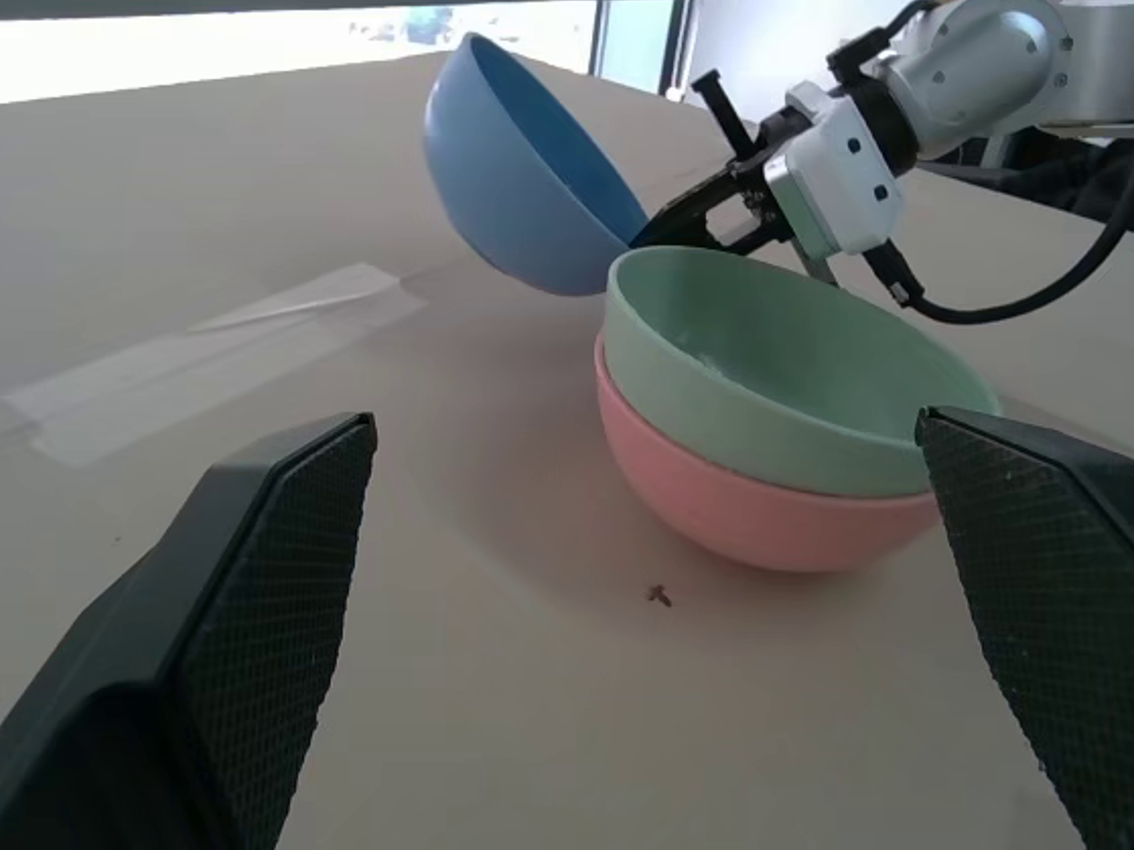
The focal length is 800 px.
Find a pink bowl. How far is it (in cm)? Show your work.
Position in the image: (739, 496)
Edges: (602, 412), (883, 552)
Span in the image = √((883 − 602)² + (552 − 412)²) = 314 px
True span ≈ 9.9 cm
Distance from the camera = focal length × true span ÷ span in the image = 800 × 9.9 ÷ 314 = 25.2 cm
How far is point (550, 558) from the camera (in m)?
0.271
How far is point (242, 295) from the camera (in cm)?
40.4
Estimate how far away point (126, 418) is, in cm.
31.3
